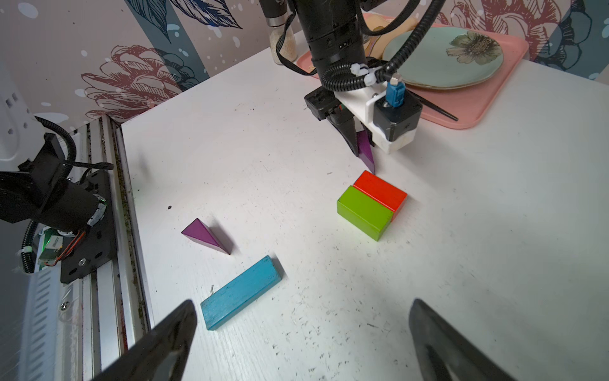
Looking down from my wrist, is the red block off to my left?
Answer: No
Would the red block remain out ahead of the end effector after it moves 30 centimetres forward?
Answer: No
